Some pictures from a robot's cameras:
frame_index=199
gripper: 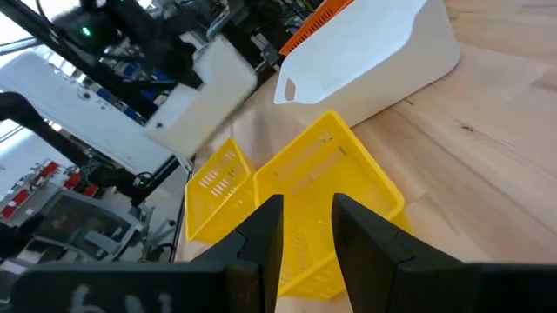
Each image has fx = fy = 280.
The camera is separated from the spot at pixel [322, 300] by 22.0cm.
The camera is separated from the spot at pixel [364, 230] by 7.4cm.
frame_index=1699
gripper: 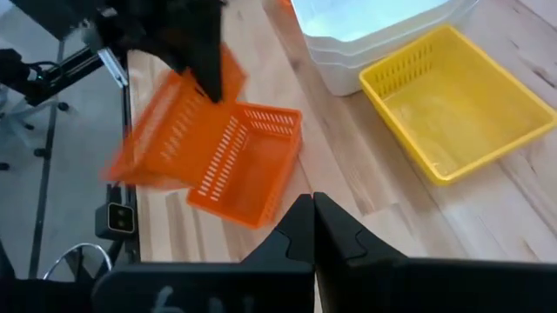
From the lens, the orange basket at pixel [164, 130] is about 22.8cm away.
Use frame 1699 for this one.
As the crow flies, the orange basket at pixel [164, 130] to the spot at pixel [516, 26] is 44.6cm.
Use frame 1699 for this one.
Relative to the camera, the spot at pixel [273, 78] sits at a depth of 47.2cm.
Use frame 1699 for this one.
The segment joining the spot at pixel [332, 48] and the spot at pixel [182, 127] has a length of 19.8cm.
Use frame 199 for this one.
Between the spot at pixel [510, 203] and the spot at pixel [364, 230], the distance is 16.4cm.
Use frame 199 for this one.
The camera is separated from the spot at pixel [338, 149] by 29.9cm.
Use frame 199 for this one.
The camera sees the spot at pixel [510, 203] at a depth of 18.0cm.
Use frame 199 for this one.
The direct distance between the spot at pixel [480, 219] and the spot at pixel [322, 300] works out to 12.6cm.
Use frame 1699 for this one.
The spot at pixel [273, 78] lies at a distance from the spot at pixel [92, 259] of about 149.6cm.
